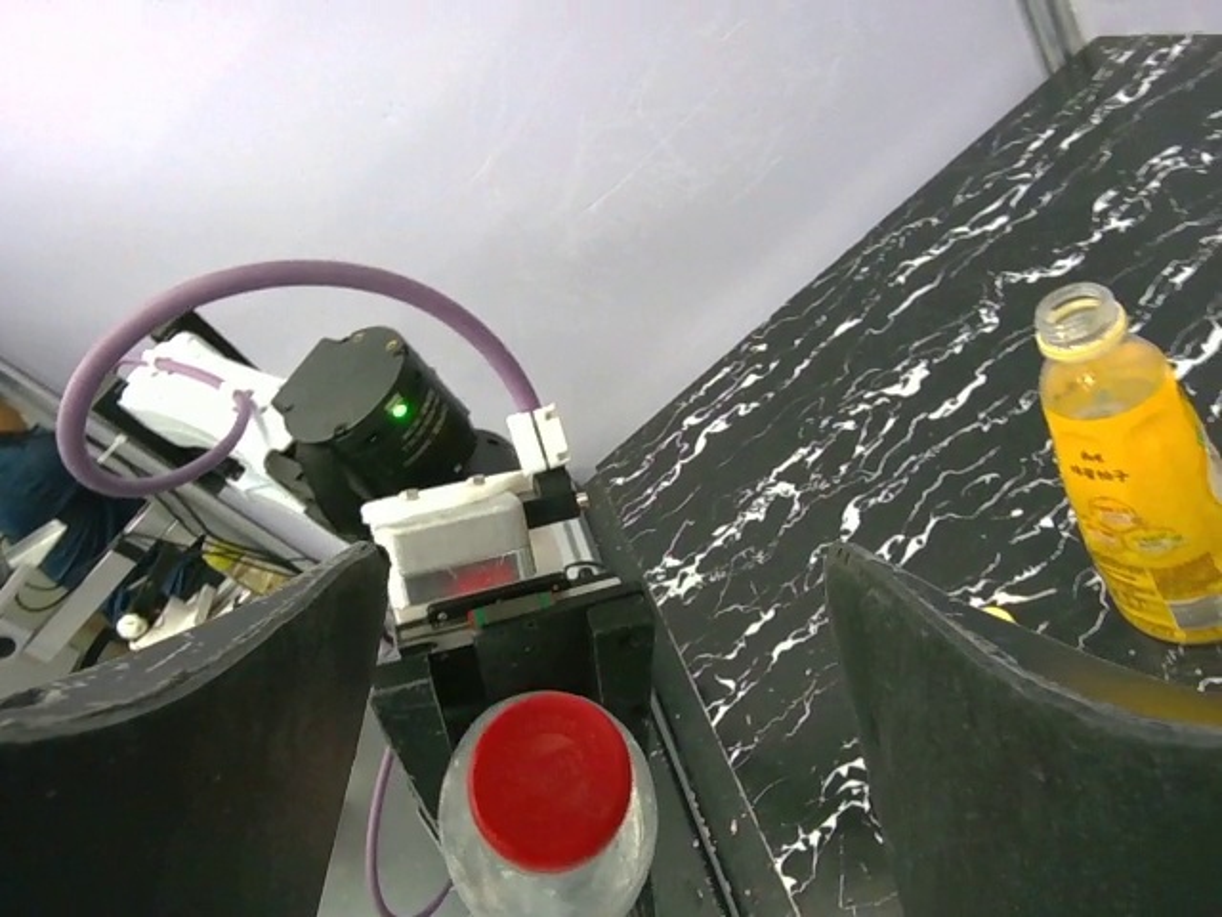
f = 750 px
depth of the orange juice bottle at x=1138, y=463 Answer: That's 306 mm.
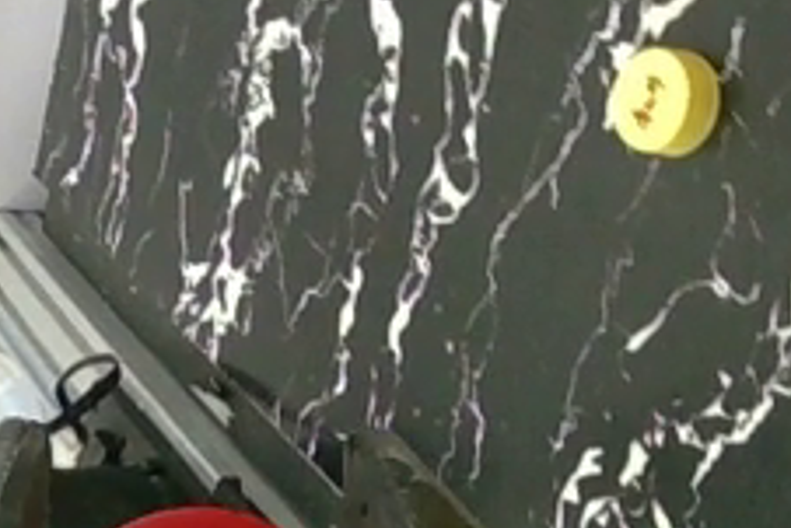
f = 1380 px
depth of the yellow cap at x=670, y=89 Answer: That's 383 mm.
